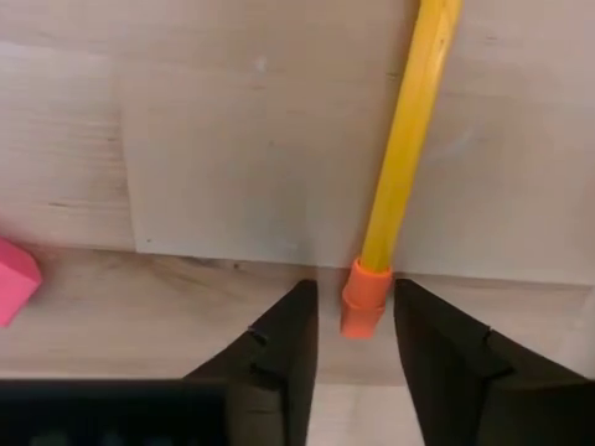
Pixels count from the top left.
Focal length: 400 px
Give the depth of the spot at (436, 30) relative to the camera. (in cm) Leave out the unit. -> 7.2
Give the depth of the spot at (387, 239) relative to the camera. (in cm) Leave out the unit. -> 9.4
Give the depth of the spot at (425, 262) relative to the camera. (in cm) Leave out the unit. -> 10.2
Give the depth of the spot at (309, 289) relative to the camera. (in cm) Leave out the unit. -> 9.7
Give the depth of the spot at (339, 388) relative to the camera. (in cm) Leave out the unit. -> 12.6
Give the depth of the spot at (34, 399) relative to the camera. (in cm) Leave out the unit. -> 3.6
